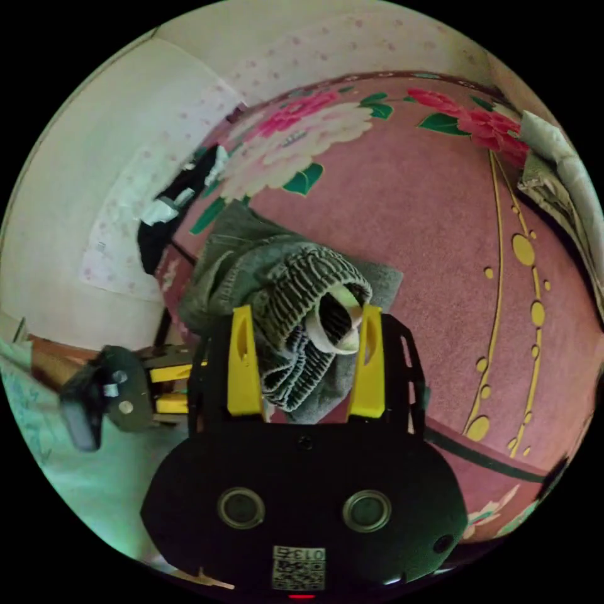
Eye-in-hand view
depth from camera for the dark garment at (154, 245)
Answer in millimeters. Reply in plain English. The z-distance from the camera to the dark garment at (154, 245) is 811mm.
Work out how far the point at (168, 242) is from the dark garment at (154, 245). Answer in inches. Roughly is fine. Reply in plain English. The straight-line distance between the point at (168, 242) and the dark garment at (154, 245) is 4in.
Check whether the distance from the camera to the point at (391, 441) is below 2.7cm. No.
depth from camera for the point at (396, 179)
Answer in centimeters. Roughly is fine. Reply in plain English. The estimated depth of the point at (396, 179) from the camera is 29cm.
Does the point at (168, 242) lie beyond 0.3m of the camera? Yes.
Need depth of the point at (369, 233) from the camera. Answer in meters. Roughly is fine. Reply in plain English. The estimated depth of the point at (369, 233) from the camera is 0.30m.
